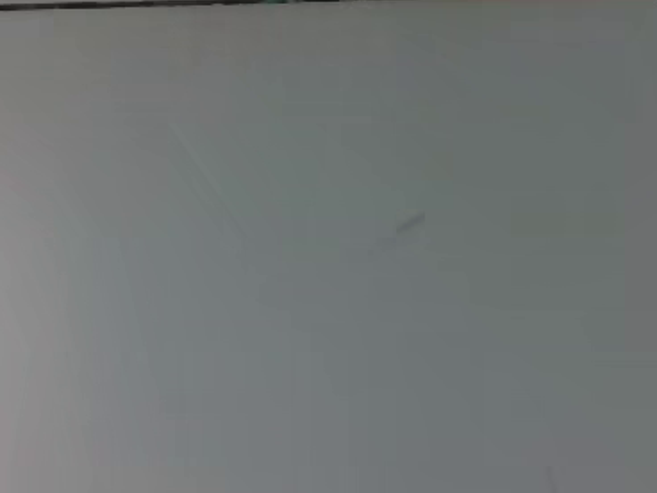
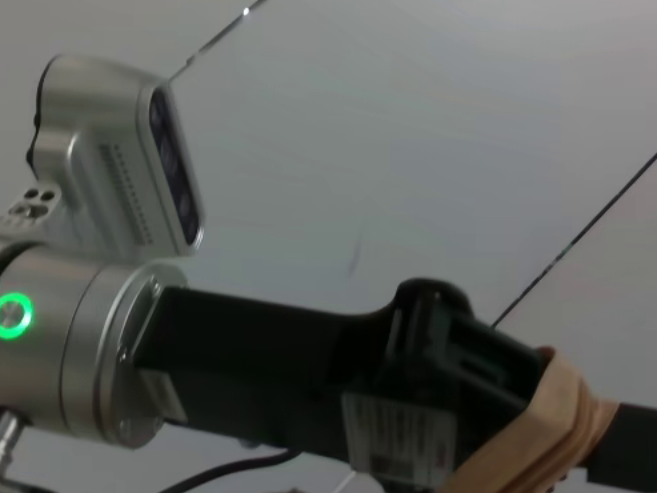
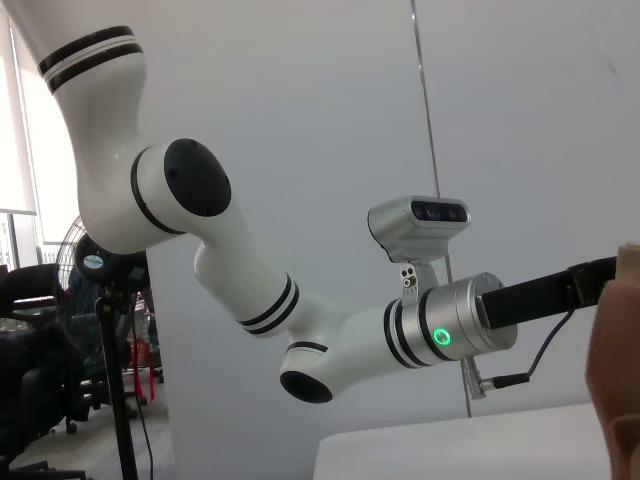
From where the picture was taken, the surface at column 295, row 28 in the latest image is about 31.8 inches away.
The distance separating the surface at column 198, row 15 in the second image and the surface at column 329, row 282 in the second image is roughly 10.5 inches.
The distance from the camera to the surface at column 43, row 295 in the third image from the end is 31.5 inches.
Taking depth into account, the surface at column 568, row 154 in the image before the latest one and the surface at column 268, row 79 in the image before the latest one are 13.2 inches apart.
